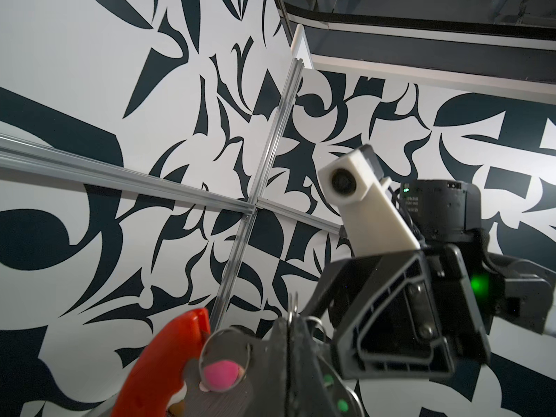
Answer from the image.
The photo places the spot at 162,76 at a depth of 16 in.
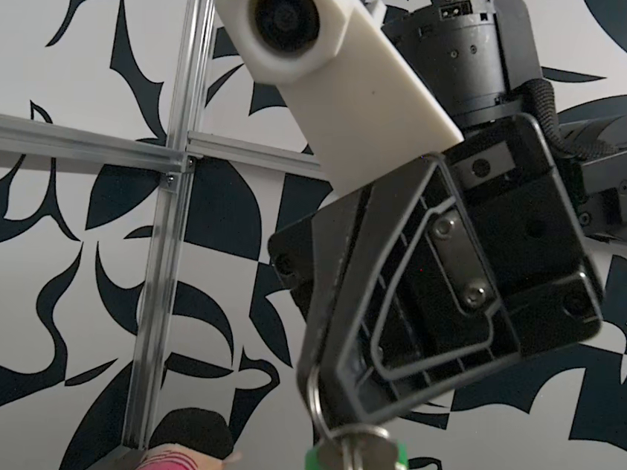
The photo places the spot at 326,423 at a depth of 4 in.
